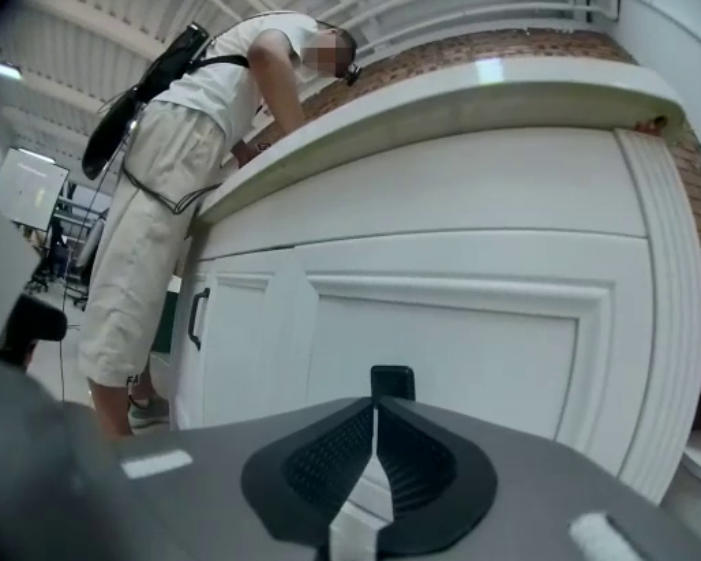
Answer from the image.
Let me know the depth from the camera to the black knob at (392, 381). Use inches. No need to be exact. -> ~5 inches
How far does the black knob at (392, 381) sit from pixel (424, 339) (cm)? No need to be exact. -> ~3 centimetres
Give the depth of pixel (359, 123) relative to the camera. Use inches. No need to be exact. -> ~6 inches
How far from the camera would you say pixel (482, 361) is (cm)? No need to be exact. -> ~9 centimetres
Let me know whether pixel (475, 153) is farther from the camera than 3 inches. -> yes
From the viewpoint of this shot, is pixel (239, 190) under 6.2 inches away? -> no
